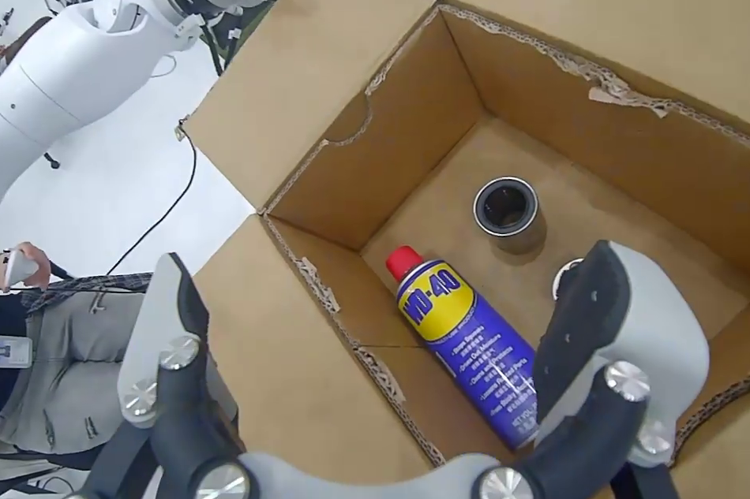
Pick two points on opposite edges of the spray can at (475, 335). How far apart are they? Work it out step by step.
Physical span ≈ 6.1 cm
Endpoints: (442, 362), (500, 316)
Apparent span = √((500 − 442)² + (362 − 316)²) = 74 px
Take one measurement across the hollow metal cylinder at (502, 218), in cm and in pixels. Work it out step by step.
Physical span ≈ 5.0 cm
Endpoints: (479, 226), (539, 207)
Apparent span = √((539 − 479)² + (226 − 207)²) = 63 px
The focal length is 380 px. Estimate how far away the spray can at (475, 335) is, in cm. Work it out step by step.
Depth = focal length × physical span ÷ apparent span = 380 × 6.1 ÷ 74 = 31.3 cm
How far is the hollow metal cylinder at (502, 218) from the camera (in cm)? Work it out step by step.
Depth = focal length × physical span ÷ apparent span = 380 × 5.0 ÷ 63 = 30.2 cm
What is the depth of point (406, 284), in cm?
33.9
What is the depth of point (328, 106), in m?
0.31
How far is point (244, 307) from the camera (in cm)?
29.1
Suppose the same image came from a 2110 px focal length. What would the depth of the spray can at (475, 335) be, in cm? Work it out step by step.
Depth = focal length × physical span ÷ apparent span = 2110 × 6.1 ÷ 74 = 173.9 cm
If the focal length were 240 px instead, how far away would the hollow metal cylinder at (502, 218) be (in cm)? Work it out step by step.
Depth = focal length × physical span ÷ apparent span = 240 × 5.0 ÷ 63 = 19.0 cm
